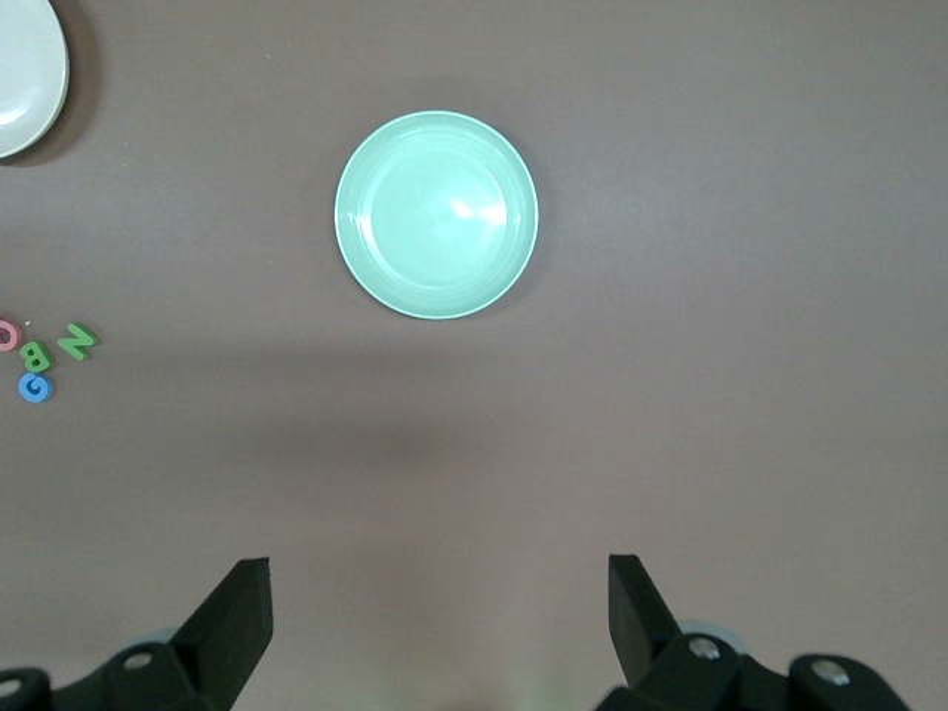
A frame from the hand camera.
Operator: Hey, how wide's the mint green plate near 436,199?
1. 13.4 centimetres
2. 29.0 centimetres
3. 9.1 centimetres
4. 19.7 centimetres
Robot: 4
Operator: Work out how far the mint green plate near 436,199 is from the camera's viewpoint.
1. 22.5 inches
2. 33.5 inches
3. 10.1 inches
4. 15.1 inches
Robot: 1
